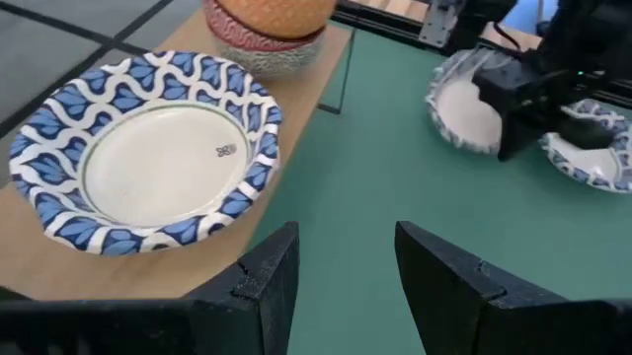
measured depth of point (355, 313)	38.6 cm
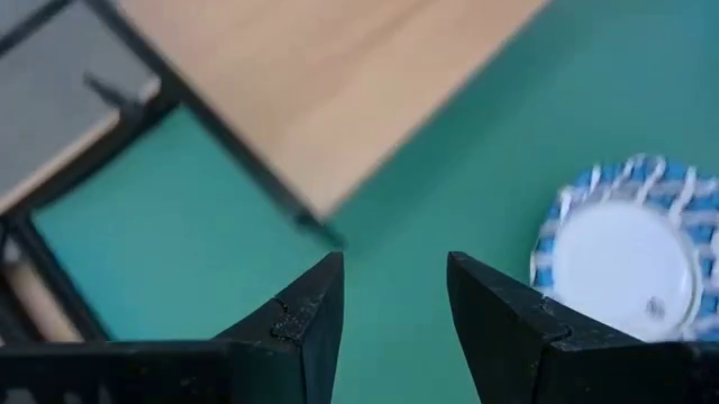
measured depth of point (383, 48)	21.1 cm
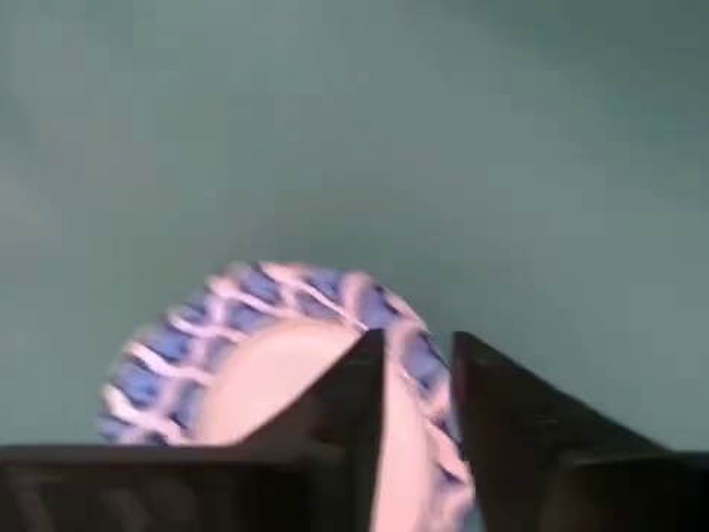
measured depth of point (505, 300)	23.9 cm
